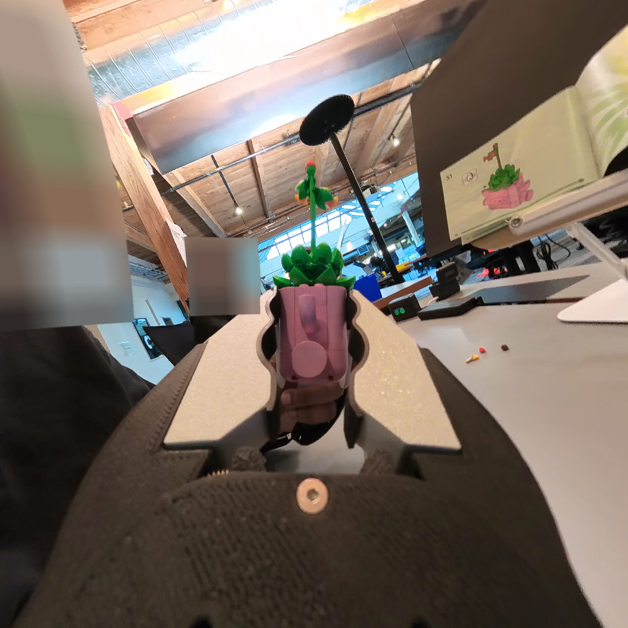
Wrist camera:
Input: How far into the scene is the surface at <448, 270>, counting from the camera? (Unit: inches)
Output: 30 in
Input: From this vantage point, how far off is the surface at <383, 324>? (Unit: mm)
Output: 104 mm
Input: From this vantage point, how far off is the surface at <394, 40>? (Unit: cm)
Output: 237 cm
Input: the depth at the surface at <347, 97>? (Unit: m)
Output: 1.65 m
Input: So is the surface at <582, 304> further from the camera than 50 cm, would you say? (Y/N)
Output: N
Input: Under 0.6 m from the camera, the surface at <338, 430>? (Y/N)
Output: Y
